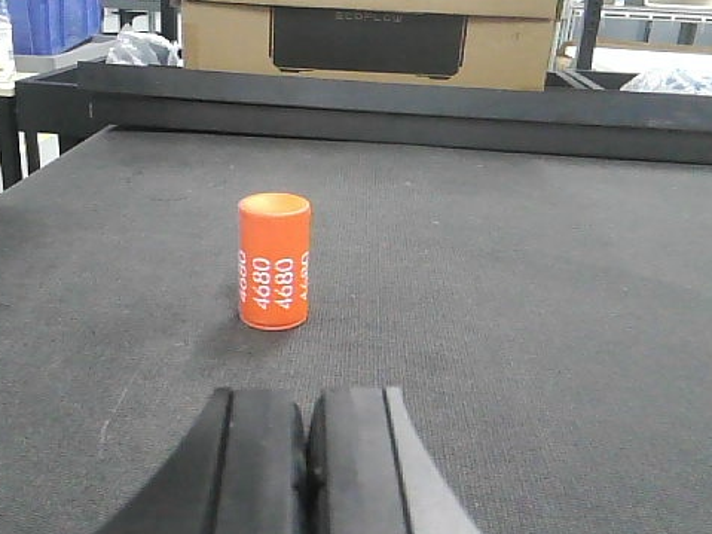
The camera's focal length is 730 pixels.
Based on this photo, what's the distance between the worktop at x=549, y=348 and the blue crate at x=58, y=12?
53.4in.

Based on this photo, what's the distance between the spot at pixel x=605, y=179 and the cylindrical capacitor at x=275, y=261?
20.8in.

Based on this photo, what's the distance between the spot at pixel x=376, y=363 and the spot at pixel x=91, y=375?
6.4in.

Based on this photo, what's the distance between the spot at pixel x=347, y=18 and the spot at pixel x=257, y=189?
11.2in.

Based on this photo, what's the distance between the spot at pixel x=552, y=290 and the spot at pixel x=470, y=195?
8.8in.

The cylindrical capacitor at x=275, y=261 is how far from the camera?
17.4in.

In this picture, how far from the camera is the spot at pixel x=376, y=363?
17.2in.

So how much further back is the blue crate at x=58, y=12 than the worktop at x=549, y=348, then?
38.8in.

